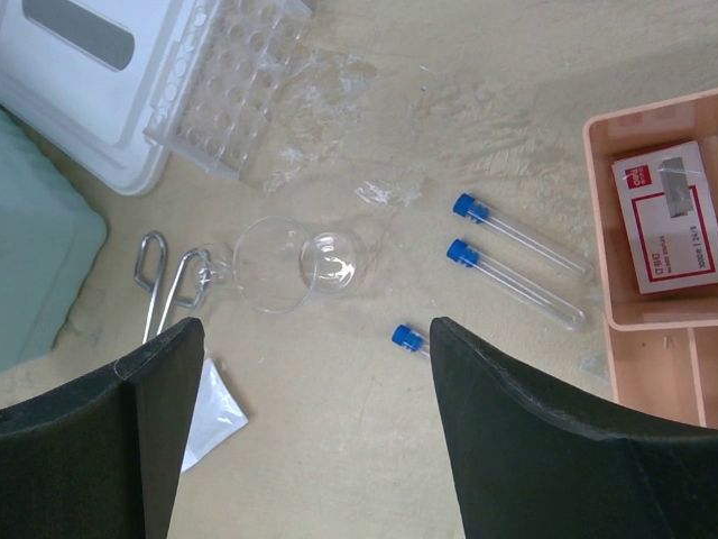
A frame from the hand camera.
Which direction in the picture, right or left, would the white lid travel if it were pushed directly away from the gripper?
left

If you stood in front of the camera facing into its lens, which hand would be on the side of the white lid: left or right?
right

